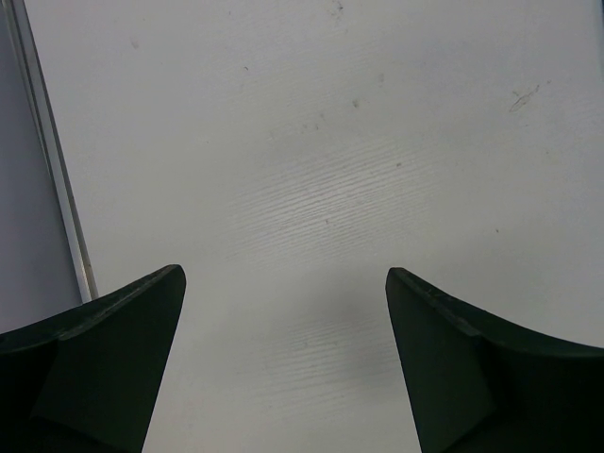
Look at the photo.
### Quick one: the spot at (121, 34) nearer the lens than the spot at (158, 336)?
no

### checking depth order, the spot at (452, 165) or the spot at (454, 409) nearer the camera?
the spot at (454, 409)

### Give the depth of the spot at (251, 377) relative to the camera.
approximately 31.7 centimetres

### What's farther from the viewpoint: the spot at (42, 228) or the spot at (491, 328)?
the spot at (42, 228)

